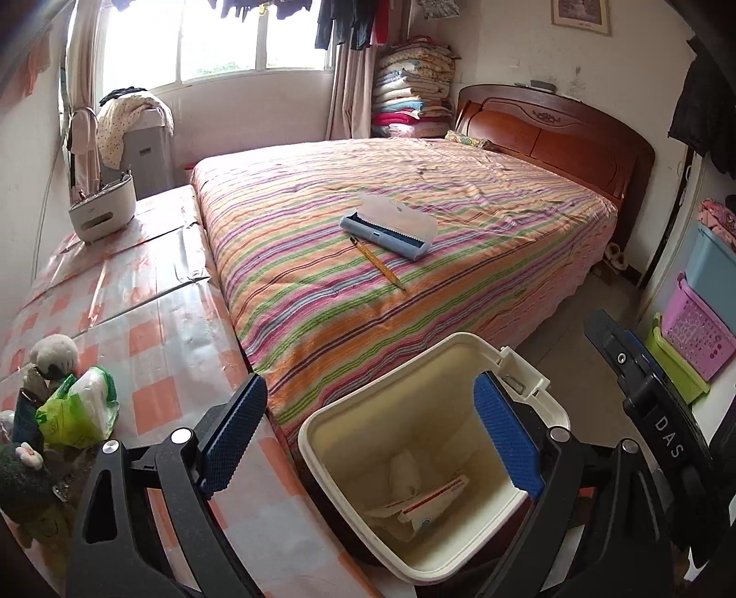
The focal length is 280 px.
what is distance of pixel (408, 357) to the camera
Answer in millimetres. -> ~360 mm.
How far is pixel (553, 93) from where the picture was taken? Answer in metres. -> ~1.29 m.
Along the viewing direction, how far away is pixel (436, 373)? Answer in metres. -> ~0.30 m.
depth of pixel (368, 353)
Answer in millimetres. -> ~322 mm.
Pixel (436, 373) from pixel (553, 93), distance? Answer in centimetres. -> ~226 cm.
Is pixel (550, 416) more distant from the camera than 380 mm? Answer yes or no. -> No.
